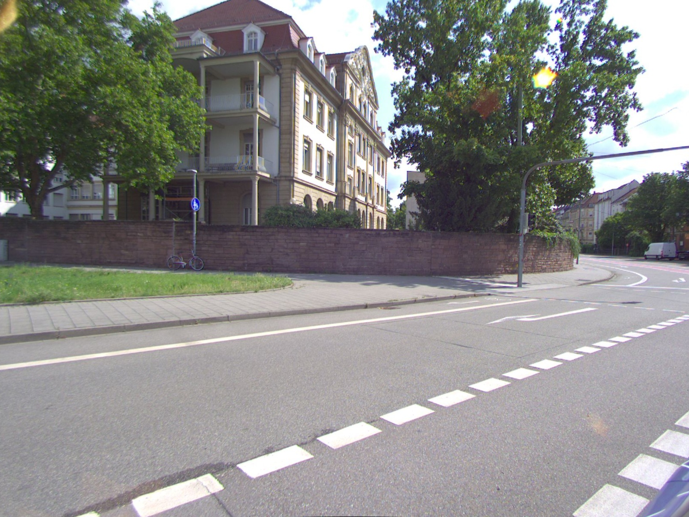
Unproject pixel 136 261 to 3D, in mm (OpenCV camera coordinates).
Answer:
(-10383, 139, 21571)

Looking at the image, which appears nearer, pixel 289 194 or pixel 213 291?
pixel 213 291

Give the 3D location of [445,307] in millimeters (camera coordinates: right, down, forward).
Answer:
(2771, 1292, 11606)

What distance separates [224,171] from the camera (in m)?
31.1

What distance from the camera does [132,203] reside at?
3717 cm

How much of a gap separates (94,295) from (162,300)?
5.00 ft

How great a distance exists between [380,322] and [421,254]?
45.3 feet

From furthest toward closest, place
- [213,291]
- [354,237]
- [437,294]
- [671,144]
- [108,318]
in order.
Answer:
[354,237] > [671,144] > [437,294] > [213,291] > [108,318]

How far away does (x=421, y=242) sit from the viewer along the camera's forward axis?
2227cm

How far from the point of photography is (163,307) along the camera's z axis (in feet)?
31.8

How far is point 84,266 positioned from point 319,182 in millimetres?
21823

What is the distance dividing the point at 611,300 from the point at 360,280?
8.87 m

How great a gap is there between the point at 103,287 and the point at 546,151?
75.0ft

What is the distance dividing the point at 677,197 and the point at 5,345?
81.3 m

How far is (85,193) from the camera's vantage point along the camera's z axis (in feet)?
222

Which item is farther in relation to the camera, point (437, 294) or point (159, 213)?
point (159, 213)

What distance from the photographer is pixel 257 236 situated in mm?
20857

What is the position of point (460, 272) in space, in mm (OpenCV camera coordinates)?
(6339, 756, 23230)

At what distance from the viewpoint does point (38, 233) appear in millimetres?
23229

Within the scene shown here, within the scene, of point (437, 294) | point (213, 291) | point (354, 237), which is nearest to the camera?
point (213, 291)

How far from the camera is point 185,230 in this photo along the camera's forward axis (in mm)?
21060

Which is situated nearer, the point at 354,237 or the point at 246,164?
the point at 354,237

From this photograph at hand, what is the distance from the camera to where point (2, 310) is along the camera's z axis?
8.64 meters
